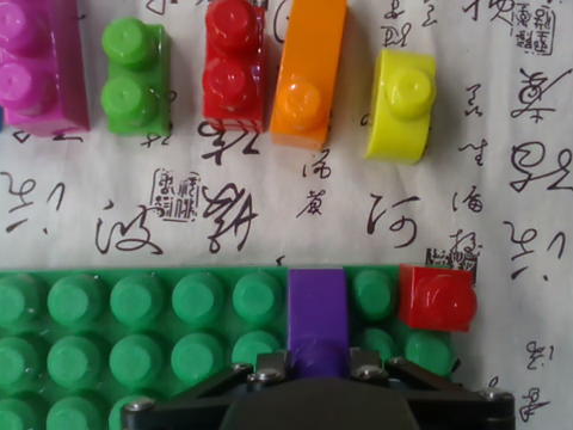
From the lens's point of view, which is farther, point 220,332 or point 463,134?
point 463,134

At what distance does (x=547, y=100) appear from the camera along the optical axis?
0.330 m

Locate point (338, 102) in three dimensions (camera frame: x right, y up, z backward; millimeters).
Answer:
(32, 70, -332)

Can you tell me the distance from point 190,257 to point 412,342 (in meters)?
0.138

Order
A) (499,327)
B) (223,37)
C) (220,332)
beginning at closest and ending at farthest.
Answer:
(223,37) < (220,332) < (499,327)

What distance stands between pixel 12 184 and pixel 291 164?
0.165 m

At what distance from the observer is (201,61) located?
0.335 meters

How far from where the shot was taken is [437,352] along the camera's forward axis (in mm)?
286

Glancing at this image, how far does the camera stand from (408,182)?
32.9cm

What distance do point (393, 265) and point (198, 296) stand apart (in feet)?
0.371

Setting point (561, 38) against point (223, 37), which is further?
point (561, 38)

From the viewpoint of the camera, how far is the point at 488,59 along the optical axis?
1.088 ft

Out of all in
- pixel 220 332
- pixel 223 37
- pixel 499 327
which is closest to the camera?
pixel 223 37

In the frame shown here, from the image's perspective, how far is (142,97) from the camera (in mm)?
297

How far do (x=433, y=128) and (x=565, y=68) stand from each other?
0.306 ft

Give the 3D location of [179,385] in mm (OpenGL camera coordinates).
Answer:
(-59, -94, -305)

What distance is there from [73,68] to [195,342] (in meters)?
0.171

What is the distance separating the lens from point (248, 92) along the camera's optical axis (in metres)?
0.283

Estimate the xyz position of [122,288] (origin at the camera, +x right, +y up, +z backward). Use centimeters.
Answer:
(-8.6, -3.9, -29.4)

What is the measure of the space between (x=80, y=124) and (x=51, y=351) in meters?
0.127

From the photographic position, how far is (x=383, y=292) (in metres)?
0.288

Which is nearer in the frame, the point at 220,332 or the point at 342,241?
the point at 220,332

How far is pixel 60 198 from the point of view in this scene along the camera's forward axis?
331mm
